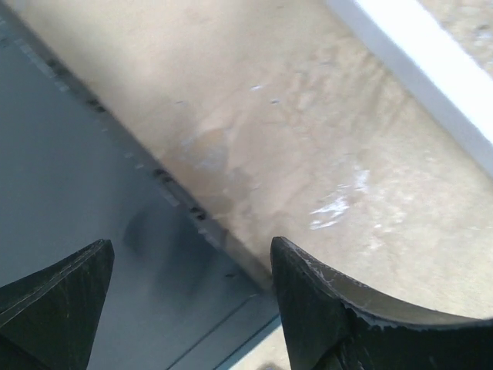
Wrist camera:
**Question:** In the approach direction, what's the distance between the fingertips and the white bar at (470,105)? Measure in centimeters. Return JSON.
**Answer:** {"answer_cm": 5.2}

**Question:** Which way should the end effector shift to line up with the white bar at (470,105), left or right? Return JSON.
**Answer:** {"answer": "right"}

